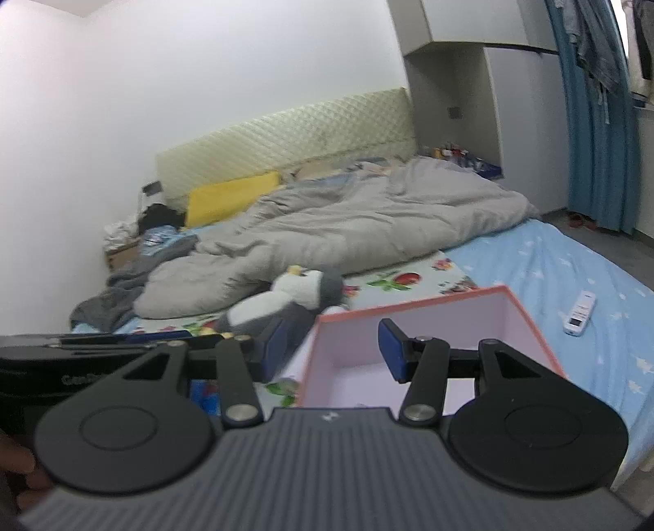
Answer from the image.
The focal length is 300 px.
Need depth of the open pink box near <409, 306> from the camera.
Approximately 45 cm

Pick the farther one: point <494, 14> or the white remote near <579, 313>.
Point <494, 14>

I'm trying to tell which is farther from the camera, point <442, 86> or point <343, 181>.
Point <442, 86>

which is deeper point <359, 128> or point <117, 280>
Point <359, 128>

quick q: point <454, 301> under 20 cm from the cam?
No

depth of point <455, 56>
Approximately 168 cm

